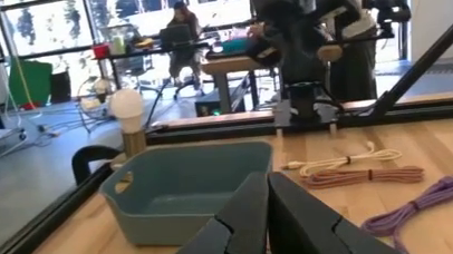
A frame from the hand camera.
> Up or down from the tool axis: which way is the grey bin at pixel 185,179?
Down.
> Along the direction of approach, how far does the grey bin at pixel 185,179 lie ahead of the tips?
38.6 centimetres forward.
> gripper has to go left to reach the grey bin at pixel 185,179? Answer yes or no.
Yes.
